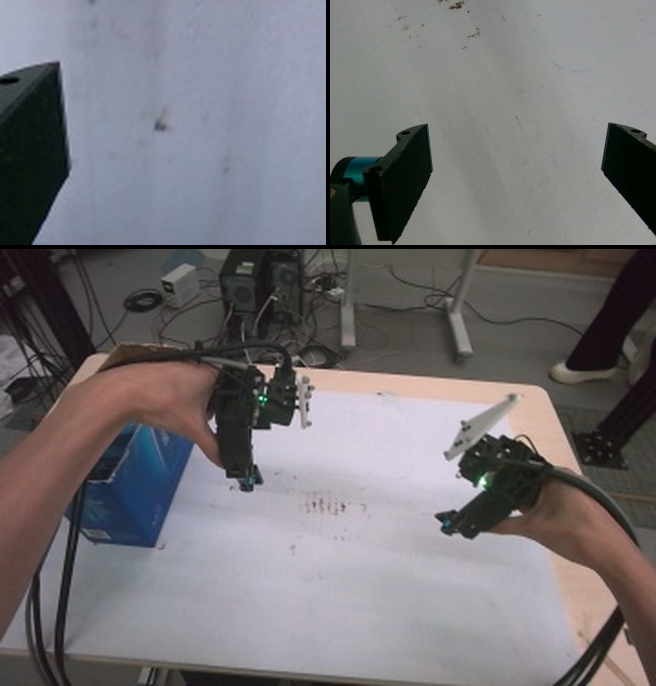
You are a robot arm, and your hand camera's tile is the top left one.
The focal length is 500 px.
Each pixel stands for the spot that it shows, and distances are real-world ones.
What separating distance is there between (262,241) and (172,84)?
10.4cm

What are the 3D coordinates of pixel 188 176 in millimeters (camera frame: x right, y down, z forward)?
(15, 30, 283)

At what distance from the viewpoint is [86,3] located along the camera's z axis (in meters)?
0.26

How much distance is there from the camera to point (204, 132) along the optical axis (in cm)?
27.2

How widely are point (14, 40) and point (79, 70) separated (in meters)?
0.04

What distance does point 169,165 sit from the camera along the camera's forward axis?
0.928 feet

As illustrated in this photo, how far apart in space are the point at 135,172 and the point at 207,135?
47 millimetres

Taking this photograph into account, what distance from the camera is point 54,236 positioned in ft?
1.03

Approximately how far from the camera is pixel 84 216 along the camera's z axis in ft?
1.00

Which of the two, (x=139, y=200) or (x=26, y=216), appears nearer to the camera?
(x=26, y=216)

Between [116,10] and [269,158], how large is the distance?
0.369 ft

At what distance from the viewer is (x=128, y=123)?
28.0cm

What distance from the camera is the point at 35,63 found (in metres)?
0.28

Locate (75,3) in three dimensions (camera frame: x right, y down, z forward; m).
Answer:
(-0.045, -0.062, 0.262)

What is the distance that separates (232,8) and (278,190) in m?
0.10

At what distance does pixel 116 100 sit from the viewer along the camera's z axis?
0.28 metres

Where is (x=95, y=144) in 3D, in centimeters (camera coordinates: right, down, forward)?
(-3.7, 1.2, 28.8)

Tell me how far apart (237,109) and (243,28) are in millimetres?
43

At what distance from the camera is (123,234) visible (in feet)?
1.00
